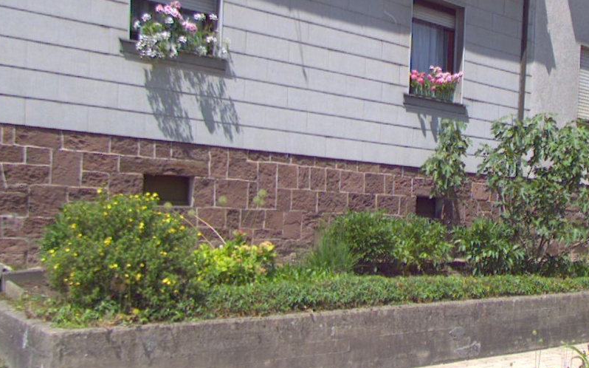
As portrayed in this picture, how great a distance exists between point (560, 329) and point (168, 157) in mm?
4680

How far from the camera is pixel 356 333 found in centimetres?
618

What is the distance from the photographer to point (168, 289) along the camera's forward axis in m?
5.43

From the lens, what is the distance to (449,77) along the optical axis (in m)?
10.4

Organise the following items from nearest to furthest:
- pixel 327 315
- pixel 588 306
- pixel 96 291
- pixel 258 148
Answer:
pixel 96 291
pixel 327 315
pixel 588 306
pixel 258 148

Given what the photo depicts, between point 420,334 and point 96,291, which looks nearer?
point 96,291

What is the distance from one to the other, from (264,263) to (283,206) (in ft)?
3.73

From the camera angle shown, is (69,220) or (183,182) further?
(183,182)

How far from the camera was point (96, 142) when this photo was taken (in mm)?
7760

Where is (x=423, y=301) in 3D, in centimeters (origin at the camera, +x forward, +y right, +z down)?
(673, 121, 105)

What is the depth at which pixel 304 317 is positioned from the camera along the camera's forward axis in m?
5.90

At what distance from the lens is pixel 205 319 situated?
17.8ft

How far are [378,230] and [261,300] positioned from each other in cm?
264

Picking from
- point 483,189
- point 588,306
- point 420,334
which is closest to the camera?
point 420,334

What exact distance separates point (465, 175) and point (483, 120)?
1795 mm

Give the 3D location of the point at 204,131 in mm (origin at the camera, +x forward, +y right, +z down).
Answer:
(8462, -995, -557)

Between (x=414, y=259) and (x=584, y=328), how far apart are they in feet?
6.95

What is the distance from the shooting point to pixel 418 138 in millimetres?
10311

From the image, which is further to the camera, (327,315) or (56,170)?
(56,170)

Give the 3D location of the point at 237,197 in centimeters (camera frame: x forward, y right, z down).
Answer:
(866, -65, 16)

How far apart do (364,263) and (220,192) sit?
1834 millimetres

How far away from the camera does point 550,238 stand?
33.1ft

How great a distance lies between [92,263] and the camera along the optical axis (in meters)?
5.49
